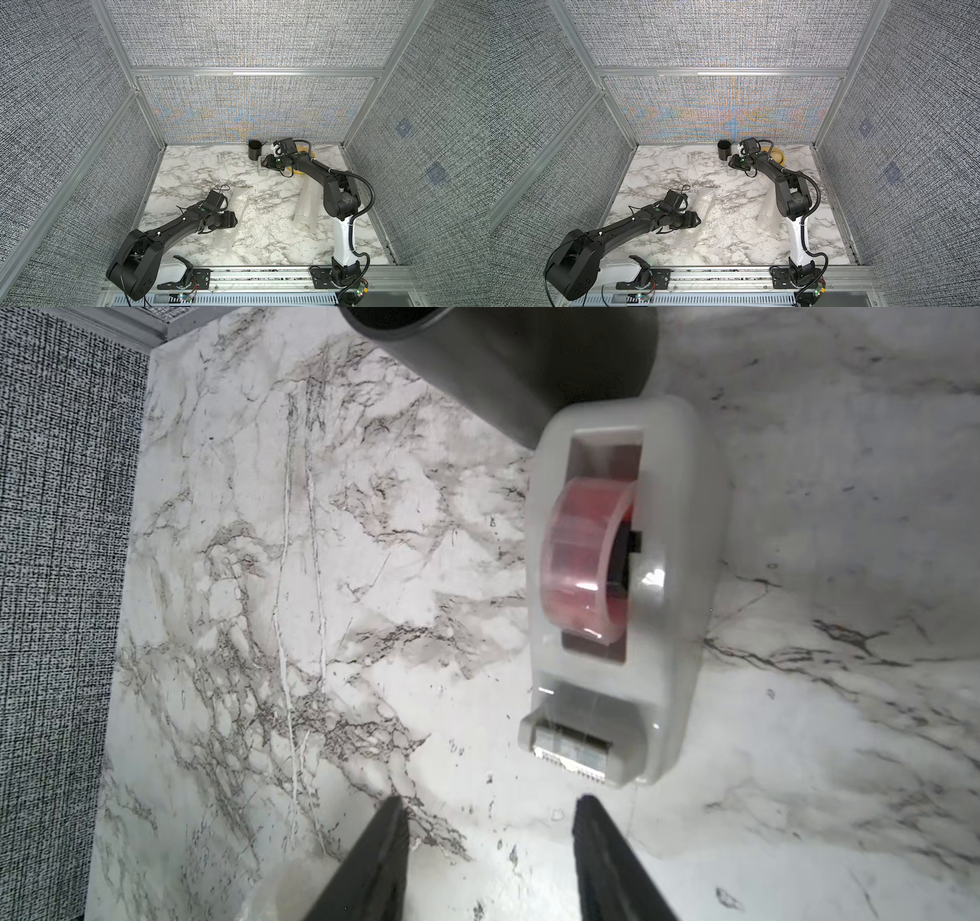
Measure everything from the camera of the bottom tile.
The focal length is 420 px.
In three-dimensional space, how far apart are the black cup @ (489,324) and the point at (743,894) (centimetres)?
approx. 18.4 centimetres
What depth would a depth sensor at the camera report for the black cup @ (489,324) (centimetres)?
approx. 10.5 centimetres
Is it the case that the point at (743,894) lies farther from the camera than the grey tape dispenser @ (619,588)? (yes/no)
yes
